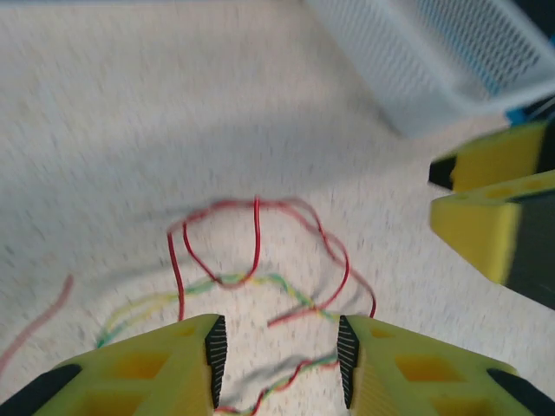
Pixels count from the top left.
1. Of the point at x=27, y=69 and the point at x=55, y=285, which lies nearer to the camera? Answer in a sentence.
Of the point at x=27, y=69 and the point at x=55, y=285, nearest the camera position is the point at x=55, y=285.
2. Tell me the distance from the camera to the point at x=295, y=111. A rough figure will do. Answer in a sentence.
In this image, the depth of the point at x=295, y=111 is roughly 398 millimetres.
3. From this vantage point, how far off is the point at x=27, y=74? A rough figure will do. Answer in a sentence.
Judging by eye, the point at x=27, y=74 is 311 millimetres from the camera.
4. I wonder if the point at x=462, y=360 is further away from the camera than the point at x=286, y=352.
nope
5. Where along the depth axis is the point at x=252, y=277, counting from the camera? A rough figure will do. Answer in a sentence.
The point at x=252, y=277 has a depth from the camera of 294 millimetres.
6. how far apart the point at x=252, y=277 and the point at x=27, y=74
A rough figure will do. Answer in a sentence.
The distance separating the point at x=252, y=277 and the point at x=27, y=74 is roughly 281 millimetres.
